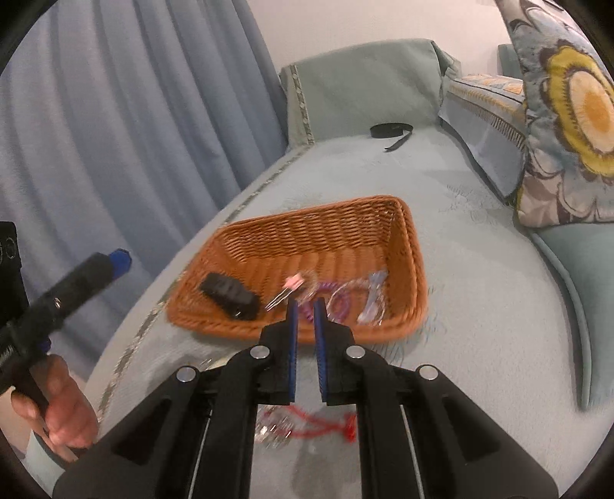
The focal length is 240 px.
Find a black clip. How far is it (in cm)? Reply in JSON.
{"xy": [230, 294], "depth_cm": 23.5}
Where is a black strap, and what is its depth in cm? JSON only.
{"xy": [390, 133], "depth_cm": 80.1}
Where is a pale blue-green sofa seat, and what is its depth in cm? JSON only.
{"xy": [480, 307], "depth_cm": 19.6}
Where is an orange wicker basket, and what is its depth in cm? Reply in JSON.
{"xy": [345, 230], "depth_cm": 31.0}
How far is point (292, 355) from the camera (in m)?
0.08
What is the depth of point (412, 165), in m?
0.51
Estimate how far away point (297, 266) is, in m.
0.32
